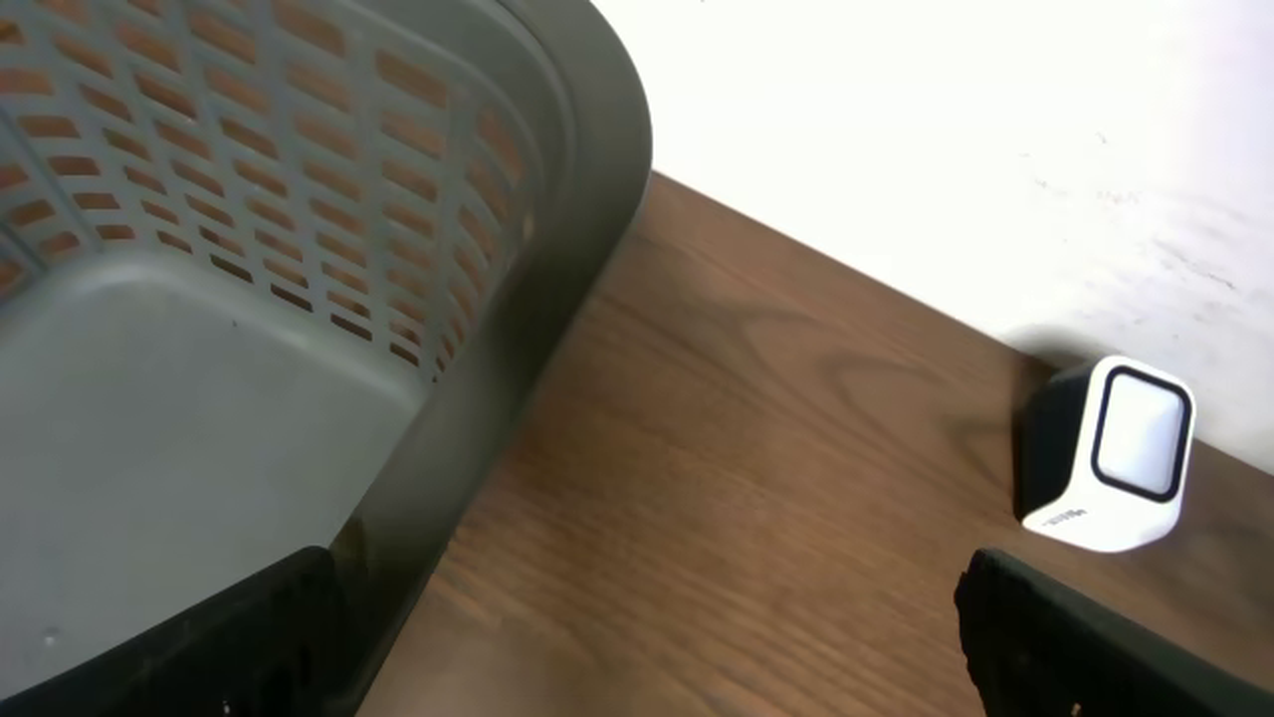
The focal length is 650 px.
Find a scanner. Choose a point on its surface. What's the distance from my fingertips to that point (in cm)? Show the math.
Where the fingertips would meet: pixel (635, 588), depth ≈ 9.5 cm
Scanner: pixel (1115, 449), depth ≈ 43.6 cm
Forward = object depth − fingertip depth = 43.6 − 9.5 = 34.1 cm
Right of the fingertips ≈ 32.4 cm
Down from the fingertips ≈ 2.7 cm
Total distance = √(forward² + right² + down²) = √(34.1² + 32.4² + 2.7²) = 47.1 cm
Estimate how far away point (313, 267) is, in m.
0.321
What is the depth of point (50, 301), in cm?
35.3
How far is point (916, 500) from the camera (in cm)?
46.2
